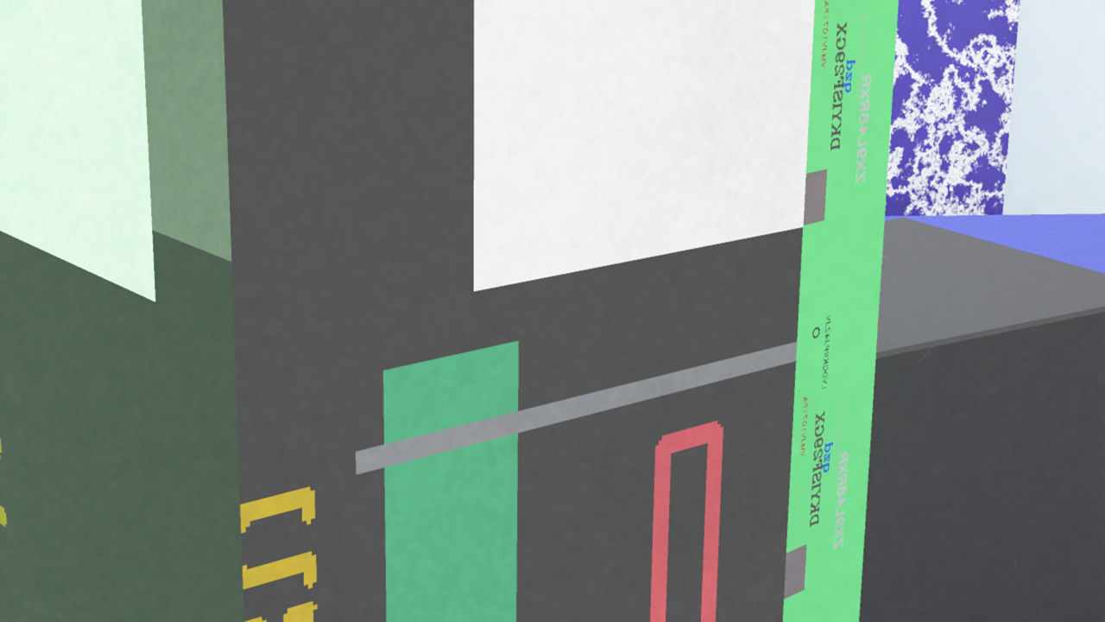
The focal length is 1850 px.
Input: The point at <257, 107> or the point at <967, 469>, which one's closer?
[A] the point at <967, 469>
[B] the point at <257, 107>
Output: B
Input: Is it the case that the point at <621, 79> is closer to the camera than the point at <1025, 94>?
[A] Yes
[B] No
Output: A
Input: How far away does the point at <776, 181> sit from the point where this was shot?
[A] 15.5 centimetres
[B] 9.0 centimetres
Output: A
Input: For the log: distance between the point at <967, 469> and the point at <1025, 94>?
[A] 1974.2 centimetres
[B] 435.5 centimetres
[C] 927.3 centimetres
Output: B
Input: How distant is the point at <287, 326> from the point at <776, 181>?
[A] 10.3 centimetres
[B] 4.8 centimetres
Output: B
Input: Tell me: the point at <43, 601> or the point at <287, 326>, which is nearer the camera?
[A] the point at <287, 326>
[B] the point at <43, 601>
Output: A
